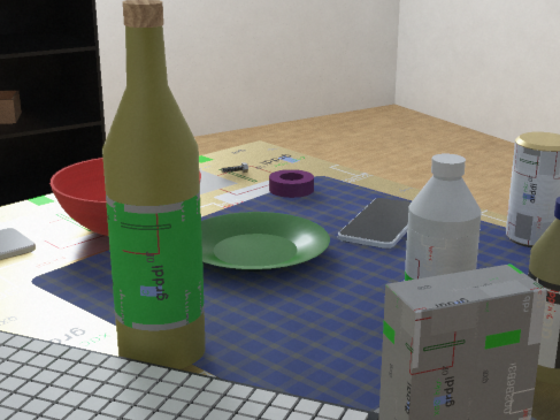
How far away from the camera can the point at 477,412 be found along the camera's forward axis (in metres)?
0.531

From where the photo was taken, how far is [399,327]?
51.2 cm

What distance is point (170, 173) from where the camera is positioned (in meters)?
0.697

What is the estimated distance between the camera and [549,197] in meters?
0.977

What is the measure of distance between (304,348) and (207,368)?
0.296ft

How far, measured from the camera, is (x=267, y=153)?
1.344 meters

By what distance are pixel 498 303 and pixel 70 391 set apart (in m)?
0.357

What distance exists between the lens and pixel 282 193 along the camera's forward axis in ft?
3.811

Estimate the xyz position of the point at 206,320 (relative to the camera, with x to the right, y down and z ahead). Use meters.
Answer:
(-0.069, 0.104, 0.842)

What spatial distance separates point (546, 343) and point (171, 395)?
1.013 feet

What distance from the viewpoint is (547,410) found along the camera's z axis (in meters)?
0.696

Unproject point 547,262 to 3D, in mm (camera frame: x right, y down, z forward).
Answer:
(216, 43, 703)

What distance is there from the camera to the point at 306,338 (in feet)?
2.649
